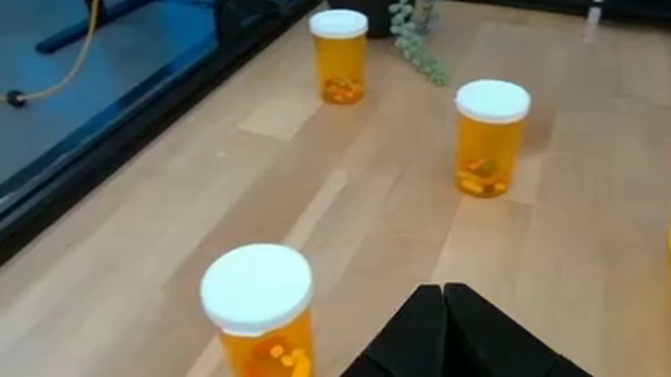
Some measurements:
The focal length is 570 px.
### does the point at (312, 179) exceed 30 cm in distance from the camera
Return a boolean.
True

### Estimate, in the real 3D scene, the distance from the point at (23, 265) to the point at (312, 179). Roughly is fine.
Approximately 19 cm.

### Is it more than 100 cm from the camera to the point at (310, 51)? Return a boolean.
False

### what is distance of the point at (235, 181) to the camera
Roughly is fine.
The point at (235, 181) sits about 41 cm away.

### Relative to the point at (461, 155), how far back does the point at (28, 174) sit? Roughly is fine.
Estimated 160 cm.

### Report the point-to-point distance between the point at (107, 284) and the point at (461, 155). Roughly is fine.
approx 23 cm

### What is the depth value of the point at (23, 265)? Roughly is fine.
Its depth is about 35 cm.

